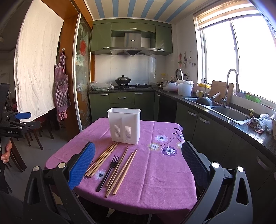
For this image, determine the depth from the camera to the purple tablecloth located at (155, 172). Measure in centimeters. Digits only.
32.5
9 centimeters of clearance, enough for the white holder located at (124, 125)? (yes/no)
No.
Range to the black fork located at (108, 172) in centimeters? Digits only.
32.0
